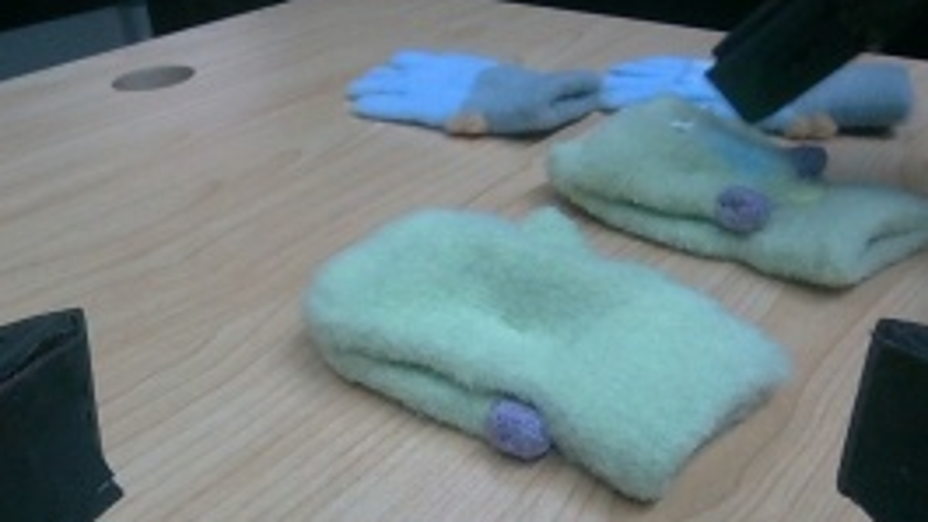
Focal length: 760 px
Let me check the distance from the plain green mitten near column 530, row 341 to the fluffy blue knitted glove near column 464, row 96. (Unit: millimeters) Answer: About 206 millimeters.
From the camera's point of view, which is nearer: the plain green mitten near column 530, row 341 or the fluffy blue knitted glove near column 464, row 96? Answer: the plain green mitten
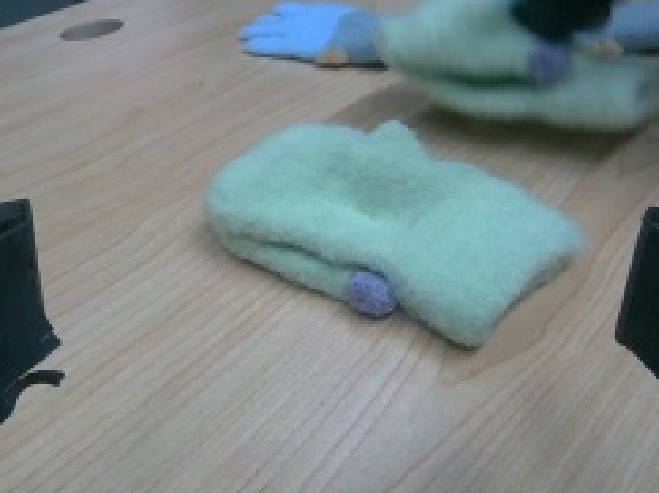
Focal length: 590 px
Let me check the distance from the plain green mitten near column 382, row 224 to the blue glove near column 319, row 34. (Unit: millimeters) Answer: About 212 millimeters.
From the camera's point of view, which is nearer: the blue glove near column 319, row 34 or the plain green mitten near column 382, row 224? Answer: the plain green mitten
